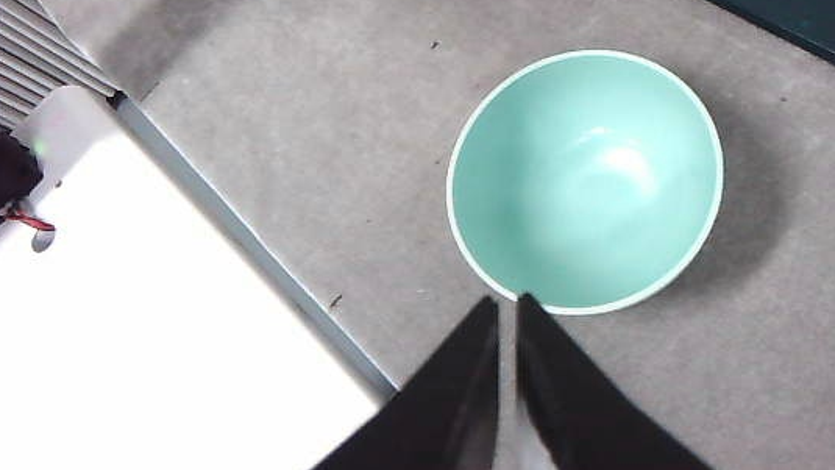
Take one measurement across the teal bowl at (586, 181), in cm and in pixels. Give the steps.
Physical span ≈ 11.8 cm
Edge pixels: (447, 182), (721, 182)
Span in the image = 721 - 447 = 274 px
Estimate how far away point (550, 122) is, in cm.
34.9
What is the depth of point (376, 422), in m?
0.082
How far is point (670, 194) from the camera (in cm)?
32.8
